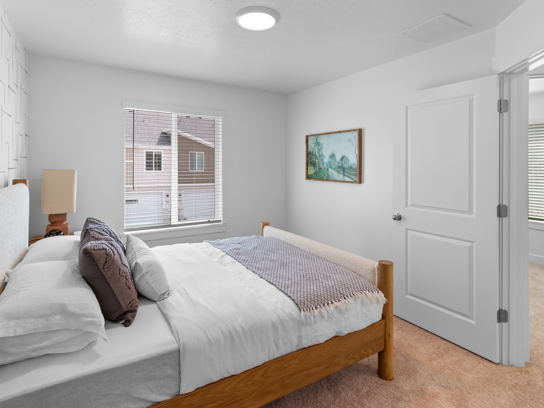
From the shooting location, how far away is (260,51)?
2.91 m

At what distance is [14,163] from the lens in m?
2.38

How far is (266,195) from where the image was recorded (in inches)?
178

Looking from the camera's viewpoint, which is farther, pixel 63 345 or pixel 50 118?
pixel 50 118

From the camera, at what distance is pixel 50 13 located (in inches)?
84.8

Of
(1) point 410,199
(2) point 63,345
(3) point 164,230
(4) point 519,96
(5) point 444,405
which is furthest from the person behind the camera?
(3) point 164,230

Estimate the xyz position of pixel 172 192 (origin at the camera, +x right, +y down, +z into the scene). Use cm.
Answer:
(-124, -15, 382)

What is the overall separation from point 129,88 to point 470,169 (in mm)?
3393

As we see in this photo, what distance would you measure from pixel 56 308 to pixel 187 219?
280 centimetres

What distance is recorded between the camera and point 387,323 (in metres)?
2.03

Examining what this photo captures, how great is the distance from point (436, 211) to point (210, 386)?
2.22m

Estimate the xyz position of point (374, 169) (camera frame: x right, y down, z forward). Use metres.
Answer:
(1.11, -0.38, 3.41)

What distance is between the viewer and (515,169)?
2.23 m

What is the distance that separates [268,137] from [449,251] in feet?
9.12

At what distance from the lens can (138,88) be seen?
3.44 m

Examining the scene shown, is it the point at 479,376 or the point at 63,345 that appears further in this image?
the point at 479,376

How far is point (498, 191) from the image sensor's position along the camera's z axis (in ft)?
7.49

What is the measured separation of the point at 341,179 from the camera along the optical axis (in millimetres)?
3805

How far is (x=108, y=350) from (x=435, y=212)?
253 cm

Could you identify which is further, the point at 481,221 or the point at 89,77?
the point at 89,77

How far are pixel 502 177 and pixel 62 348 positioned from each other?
9.13 feet

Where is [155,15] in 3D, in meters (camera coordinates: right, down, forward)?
(-0.84, -1.35, 2.20)

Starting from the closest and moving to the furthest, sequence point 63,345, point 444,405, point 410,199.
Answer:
point 63,345 → point 444,405 → point 410,199
